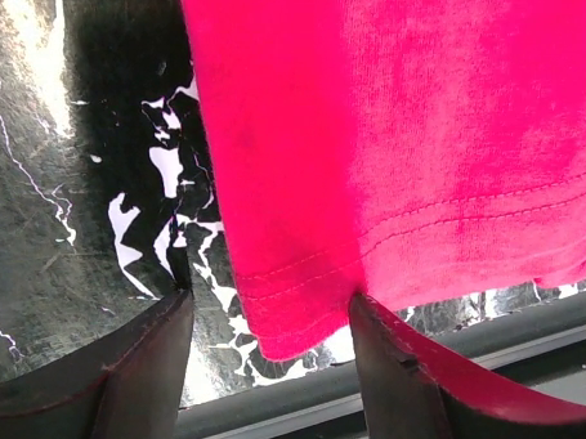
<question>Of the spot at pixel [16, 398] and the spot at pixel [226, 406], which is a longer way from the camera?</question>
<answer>the spot at pixel [226, 406]</answer>
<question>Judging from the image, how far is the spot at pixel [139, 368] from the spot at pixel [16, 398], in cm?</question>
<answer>3.0 centimetres</answer>
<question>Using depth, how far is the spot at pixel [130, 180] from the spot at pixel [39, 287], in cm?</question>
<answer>4.3 centimetres</answer>
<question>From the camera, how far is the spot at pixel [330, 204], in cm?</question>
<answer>13.7 centimetres</answer>
